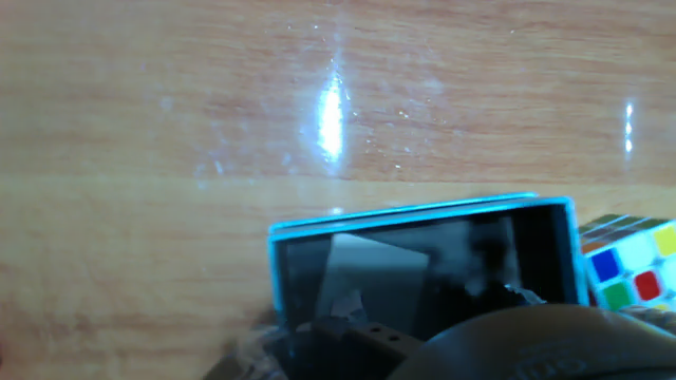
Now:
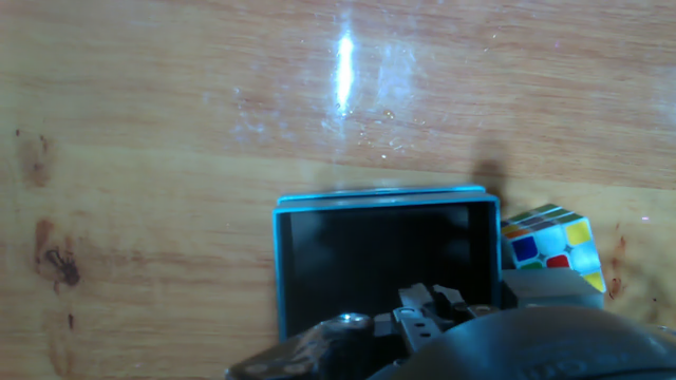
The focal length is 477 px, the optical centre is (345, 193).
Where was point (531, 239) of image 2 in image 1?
[610, 252]
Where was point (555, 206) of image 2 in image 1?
[617, 215]
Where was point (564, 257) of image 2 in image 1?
[653, 272]
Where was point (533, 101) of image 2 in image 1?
[575, 89]
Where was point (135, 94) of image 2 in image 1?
[75, 105]
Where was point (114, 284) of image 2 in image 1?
[50, 361]
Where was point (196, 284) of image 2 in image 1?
[163, 352]
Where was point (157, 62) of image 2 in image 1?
[104, 64]
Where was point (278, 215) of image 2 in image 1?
[275, 244]
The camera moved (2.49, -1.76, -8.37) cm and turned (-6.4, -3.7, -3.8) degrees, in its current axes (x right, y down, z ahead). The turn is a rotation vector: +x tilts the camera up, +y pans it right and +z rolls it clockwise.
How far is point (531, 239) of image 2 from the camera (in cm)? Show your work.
Match in image 1: (610, 252)
Lens distortion: small
Without the rotation = (610, 252) rotated by (6.4, 3.7, 3.8) degrees = (646, 219)
Shift in x = 646 - 531 = 115 px
Pixels from centre = 646 - 345 = 301 px
Depth = (focal length * move right - pixels from centre * move ahead) / shift = (477 * 2.49 - 301 * (-8.37)) / 115 = (1187.73 - (-2519.37)) / 115 = 3707.1 / 115 = 32.2 cm
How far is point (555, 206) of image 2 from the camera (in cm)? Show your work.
Match in image 1: (617, 215)
Lens distortion: small
Without the rotation = (617, 215) rotated by (6.4, 3.7, 3.8) degrees = (659, 181)
Shift in x = 659 - 555 = 104 px
Pixels from centre = 659 - 345 = 314 px
Depth = (focal length * move right - pixels from centre * move ahead) / shift = (477 * 2.49 - 314 * (-8.37)) / 104 = (1187.73 - (-2628.18)) / 104 = 3815.91 / 104 = 36.7 cm
